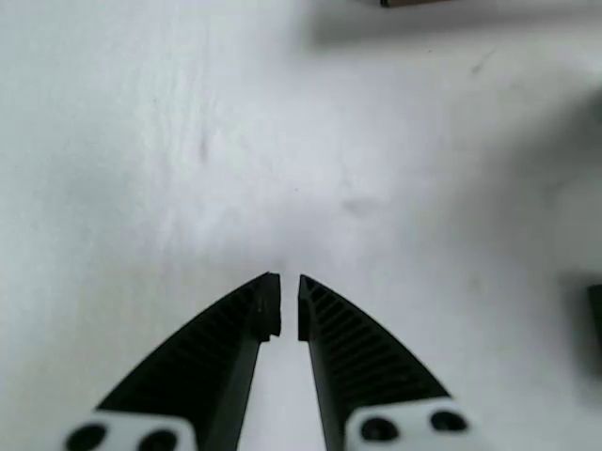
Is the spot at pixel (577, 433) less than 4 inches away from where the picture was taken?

no

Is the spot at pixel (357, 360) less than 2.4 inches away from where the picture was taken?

no

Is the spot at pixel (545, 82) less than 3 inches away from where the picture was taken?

no

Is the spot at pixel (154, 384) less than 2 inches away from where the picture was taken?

no

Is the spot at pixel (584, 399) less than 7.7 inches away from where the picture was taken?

yes

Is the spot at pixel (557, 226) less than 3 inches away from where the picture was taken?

no

